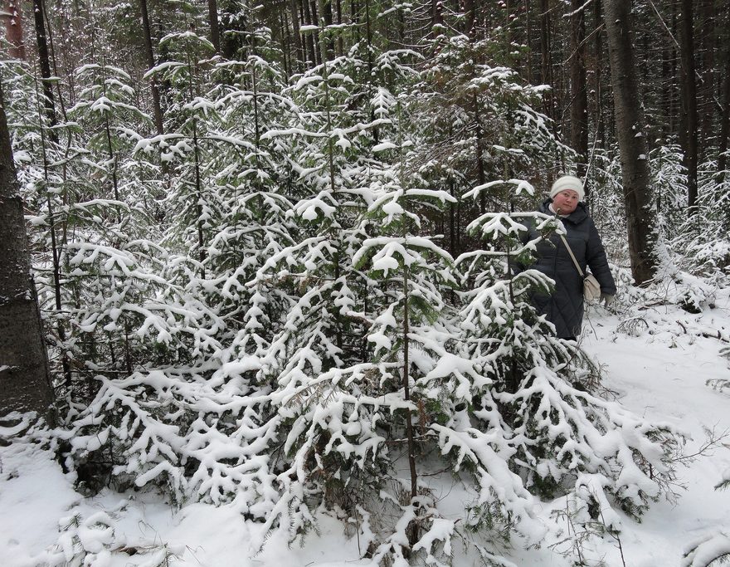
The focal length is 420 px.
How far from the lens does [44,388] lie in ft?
10.9

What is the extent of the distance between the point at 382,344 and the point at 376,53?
15.6 feet

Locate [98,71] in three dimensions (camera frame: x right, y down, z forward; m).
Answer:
(-3.02, -2.40, 4.72)

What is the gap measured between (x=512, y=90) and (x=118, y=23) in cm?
1685

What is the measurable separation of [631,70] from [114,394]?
830cm

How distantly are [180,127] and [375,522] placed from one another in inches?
182

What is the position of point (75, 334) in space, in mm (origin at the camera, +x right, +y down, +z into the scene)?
(-2529, 443, 3645)

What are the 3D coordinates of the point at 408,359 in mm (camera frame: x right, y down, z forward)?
(308, 539, 2943)

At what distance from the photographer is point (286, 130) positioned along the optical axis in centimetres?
418

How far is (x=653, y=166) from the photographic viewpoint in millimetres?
14406

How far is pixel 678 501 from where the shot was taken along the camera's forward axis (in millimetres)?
3178

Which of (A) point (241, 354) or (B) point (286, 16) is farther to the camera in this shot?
(B) point (286, 16)

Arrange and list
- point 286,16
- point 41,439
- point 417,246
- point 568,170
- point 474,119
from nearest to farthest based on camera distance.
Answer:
point 417,246, point 41,439, point 474,119, point 568,170, point 286,16

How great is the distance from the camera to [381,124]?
426cm

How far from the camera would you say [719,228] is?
26.8 feet

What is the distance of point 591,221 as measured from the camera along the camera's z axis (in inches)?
166

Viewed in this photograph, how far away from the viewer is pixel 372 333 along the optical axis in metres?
3.18

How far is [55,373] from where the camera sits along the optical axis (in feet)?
12.6

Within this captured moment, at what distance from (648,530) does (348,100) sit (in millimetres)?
5497

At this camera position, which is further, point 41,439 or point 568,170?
point 568,170

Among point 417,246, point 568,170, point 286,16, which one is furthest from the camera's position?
point 286,16

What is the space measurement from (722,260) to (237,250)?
311 inches

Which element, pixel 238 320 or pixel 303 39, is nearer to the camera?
pixel 238 320
